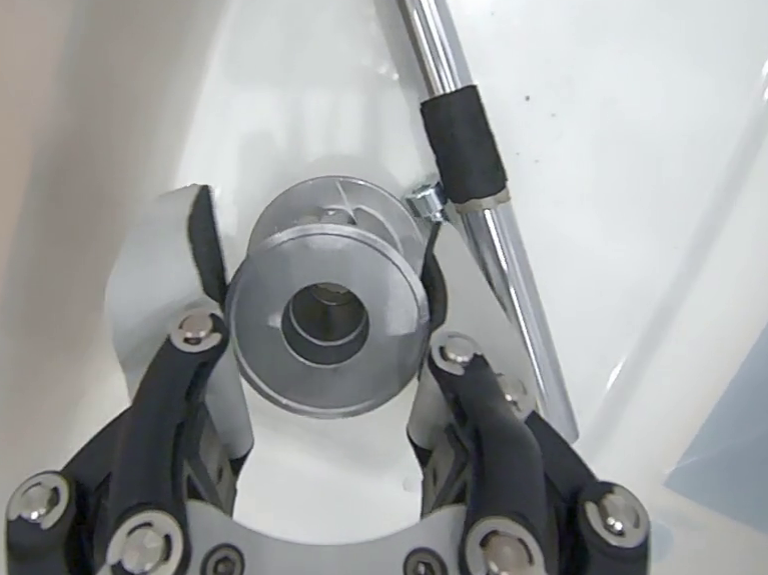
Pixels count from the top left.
The overall length of the metal pulley at (322,322) works out to 6 centimetres.
Edge to edge, the metal pulley at (322,322) spans 4 centimetres.
The scene depth at the metal pulley at (322,322) is 11 centimetres.
